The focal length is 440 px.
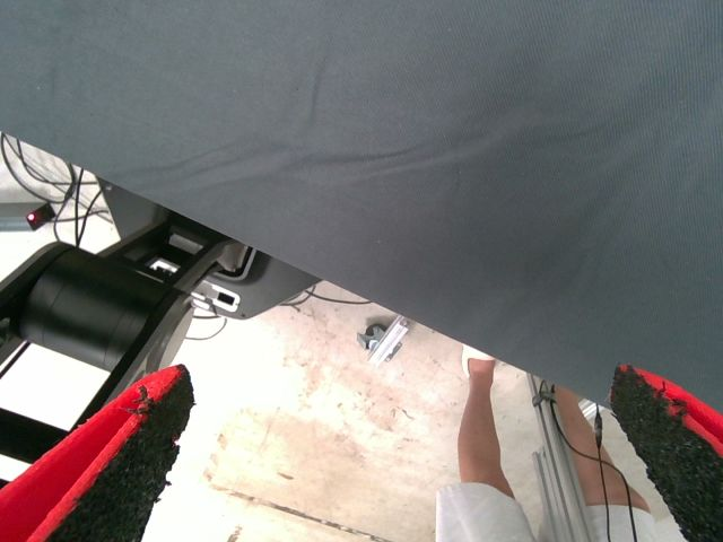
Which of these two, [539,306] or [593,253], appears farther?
[539,306]

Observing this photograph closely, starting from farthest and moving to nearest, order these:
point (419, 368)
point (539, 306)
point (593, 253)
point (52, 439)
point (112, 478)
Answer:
point (419, 368), point (52, 439), point (539, 306), point (593, 253), point (112, 478)

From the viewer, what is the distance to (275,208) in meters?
0.23

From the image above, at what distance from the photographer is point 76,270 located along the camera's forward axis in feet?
1.57

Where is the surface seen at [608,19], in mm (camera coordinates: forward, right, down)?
(166, 94, -100)

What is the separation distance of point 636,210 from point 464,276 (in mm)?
89

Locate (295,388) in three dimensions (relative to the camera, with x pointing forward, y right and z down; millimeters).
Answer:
(1674, -265, 423)

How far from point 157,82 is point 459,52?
13.7 centimetres

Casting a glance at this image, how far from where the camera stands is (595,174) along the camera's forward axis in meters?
0.20

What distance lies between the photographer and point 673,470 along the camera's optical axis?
0.08 metres

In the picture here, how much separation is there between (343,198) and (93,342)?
39.3 cm

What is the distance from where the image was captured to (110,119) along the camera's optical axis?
8.34 inches

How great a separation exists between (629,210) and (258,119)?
184mm

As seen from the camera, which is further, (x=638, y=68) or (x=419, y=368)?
(x=419, y=368)

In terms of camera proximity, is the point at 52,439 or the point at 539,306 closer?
the point at 539,306

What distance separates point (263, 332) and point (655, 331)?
4.532 feet

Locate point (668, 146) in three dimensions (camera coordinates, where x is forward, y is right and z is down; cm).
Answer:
(19.0, 13.4, -5.9)

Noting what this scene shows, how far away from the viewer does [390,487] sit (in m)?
2.00

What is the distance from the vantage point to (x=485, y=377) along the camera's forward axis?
1.28 meters

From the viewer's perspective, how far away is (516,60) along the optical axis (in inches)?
7.02

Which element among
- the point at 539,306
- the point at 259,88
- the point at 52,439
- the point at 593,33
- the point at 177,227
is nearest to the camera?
the point at 593,33

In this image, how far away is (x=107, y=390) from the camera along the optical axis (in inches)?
16.16

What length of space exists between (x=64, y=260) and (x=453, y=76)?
1.572 ft
